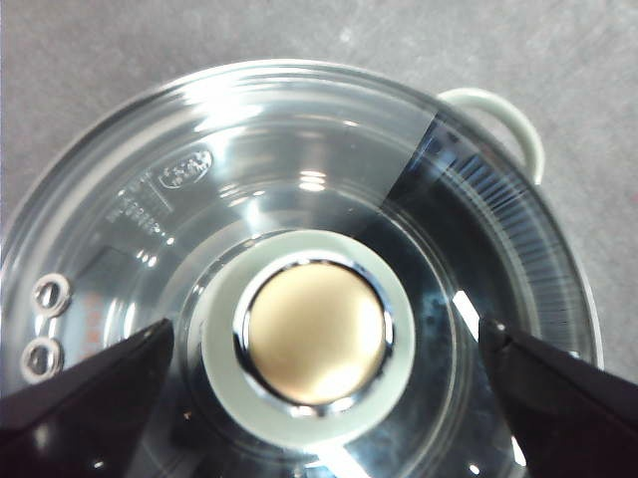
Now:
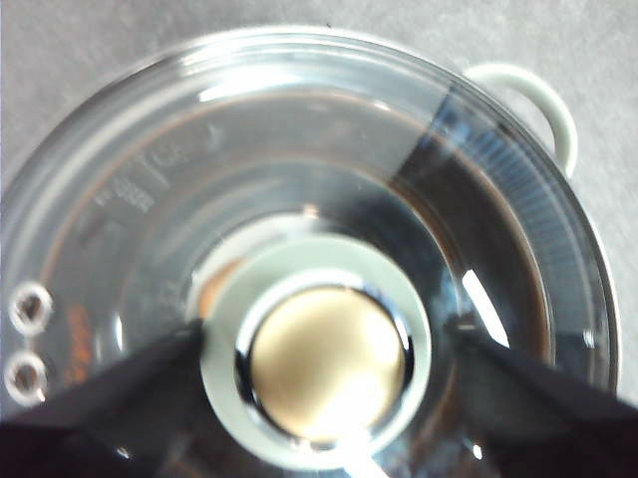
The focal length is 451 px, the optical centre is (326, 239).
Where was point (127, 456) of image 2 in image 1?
on the gripper
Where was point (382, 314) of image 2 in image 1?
[367, 288]
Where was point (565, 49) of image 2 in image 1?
[534, 82]
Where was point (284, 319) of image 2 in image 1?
[280, 292]
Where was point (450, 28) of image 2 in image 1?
[427, 68]
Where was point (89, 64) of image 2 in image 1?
[99, 110]
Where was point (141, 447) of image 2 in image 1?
on the gripper
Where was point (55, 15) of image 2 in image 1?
[68, 68]
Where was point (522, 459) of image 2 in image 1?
on the gripper
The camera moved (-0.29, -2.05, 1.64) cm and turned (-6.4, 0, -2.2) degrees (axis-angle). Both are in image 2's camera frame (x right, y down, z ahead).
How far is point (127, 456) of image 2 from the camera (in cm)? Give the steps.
Match in image 1: it moves with the camera, so can't triangulate
Estimated depth: about 9.0 cm
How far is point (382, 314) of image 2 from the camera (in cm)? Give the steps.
Match in image 1: (367, 288)
Lens distortion: small
Without the rotation = (367, 288) rotated by (6.4, 0, 2.2) degrees = (366, 239)
Disparity in y = 239 - 314 = -75 px
Pixels from centre = 239 - 239 = 0 px
Depth = (focal length * move down - pixels from centre * move ahead) / disparity = (451 * (-2.05) - 0 * 1.64) / (-75) = (-924.55 - 0) / (-75) = -924.55 / (-75) = 12.3 cm
